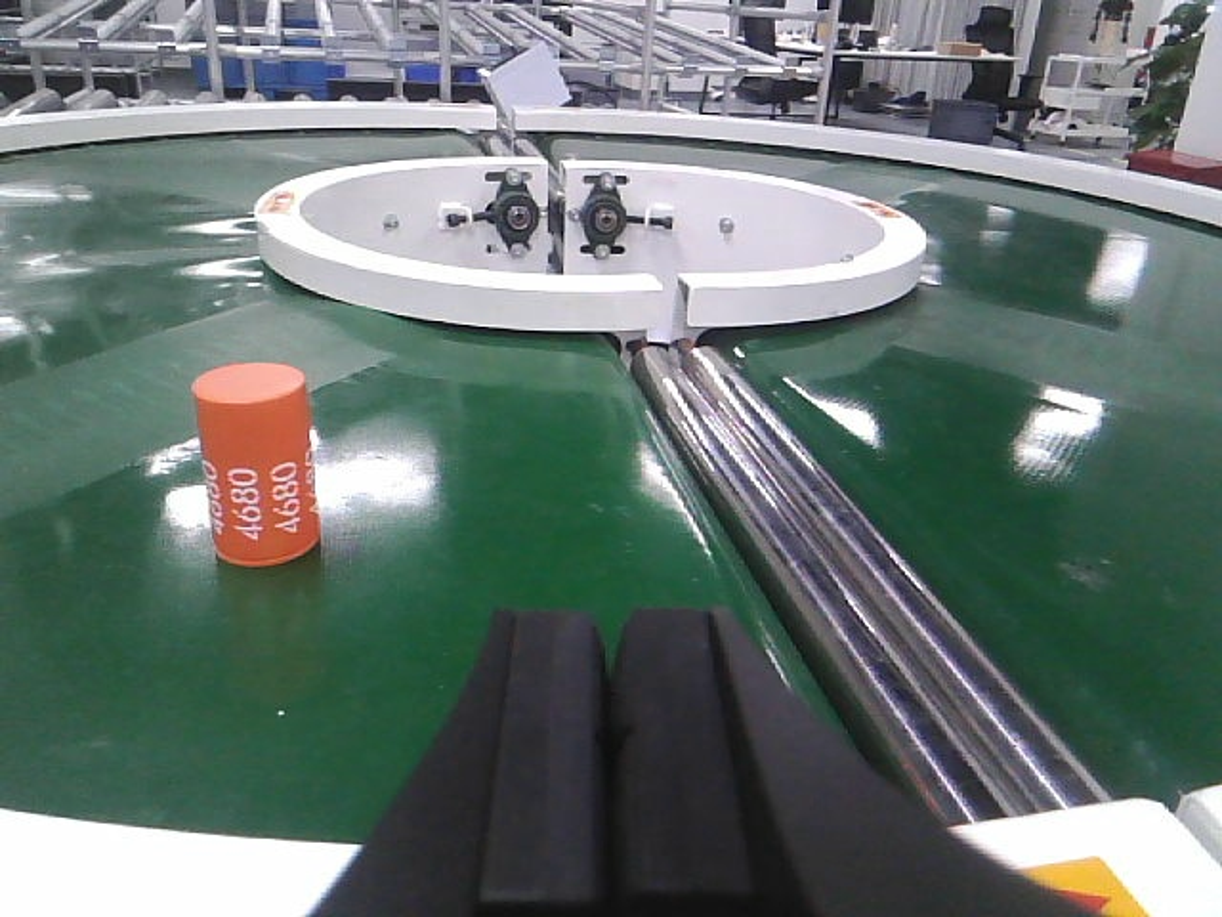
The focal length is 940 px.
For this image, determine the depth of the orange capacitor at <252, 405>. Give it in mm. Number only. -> 383
